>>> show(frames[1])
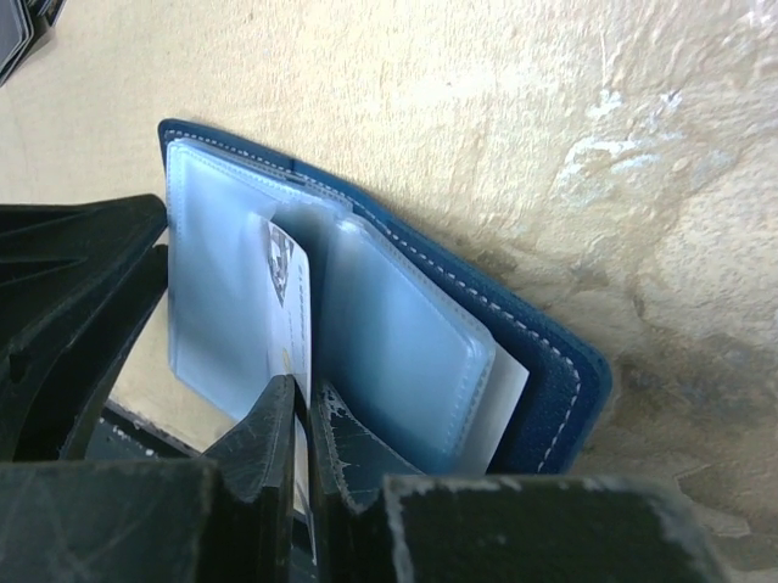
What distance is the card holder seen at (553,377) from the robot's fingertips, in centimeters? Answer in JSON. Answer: {"estimate_cm": 7}
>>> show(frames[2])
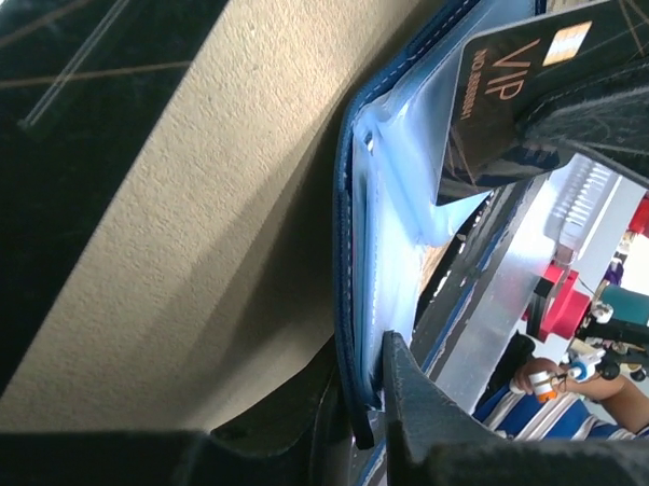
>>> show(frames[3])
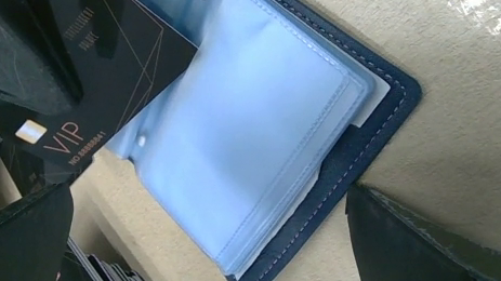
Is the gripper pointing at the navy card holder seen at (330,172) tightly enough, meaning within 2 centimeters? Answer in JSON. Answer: {"estimate": false}
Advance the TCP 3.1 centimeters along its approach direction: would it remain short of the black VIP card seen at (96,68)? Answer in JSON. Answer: {"estimate": true}
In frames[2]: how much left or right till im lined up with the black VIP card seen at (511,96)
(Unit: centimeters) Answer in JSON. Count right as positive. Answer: {"right_cm": 4}
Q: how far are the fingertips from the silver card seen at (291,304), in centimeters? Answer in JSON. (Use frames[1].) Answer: {"estimate_cm": 3}
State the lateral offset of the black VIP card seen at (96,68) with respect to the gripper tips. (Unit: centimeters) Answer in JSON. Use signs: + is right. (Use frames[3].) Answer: {"right_cm": -4}
